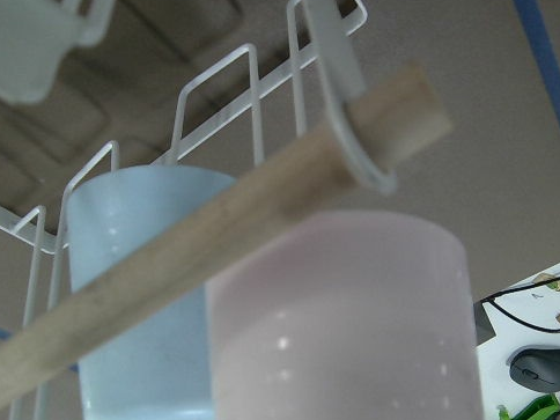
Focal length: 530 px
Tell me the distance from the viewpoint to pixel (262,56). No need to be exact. 26 centimeters
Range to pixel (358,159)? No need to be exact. 9 centimeters
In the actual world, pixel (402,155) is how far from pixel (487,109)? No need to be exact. 23 centimeters
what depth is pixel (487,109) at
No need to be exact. 30 centimeters
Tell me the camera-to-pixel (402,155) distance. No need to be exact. 9 centimeters
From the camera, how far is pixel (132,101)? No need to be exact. 27 centimeters
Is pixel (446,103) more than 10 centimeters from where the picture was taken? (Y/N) Y
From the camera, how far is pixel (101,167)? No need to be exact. 30 centimeters
